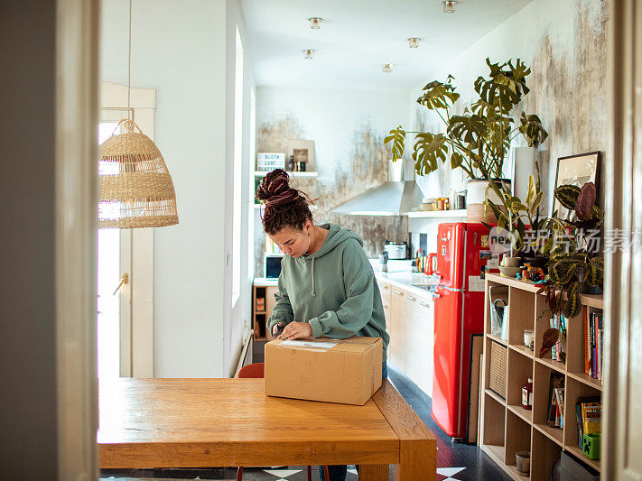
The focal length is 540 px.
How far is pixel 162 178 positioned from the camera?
2.01 metres

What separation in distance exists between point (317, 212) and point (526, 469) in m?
4.30

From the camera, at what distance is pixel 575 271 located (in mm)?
2454

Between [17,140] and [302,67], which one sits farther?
[302,67]

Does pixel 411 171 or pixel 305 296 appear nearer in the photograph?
pixel 305 296

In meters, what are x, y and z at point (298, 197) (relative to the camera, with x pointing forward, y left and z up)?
(2.06, 0.09, 0.17)

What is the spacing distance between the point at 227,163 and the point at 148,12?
39.9 inches

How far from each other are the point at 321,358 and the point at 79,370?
1062 millimetres

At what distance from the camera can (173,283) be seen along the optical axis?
3.35 meters

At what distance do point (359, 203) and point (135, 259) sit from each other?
12.0 feet

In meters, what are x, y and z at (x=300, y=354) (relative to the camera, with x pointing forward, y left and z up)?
(1.75, 0.07, -0.37)

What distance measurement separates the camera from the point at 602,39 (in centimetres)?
303

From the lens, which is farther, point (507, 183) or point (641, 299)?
point (507, 183)

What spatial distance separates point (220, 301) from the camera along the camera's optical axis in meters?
3.36

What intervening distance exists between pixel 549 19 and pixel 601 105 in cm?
91

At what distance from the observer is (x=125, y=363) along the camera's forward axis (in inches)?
132

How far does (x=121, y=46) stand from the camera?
10.9ft

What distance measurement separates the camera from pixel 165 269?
132 inches

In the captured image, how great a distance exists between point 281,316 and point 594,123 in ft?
7.12

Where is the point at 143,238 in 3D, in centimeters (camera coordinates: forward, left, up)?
(332, 109, 1)

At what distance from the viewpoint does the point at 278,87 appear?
267 inches

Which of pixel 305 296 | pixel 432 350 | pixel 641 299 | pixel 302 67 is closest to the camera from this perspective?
pixel 641 299

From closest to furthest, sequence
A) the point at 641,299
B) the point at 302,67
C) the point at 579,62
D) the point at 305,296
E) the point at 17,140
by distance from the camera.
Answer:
1. the point at 17,140
2. the point at 641,299
3. the point at 305,296
4. the point at 579,62
5. the point at 302,67
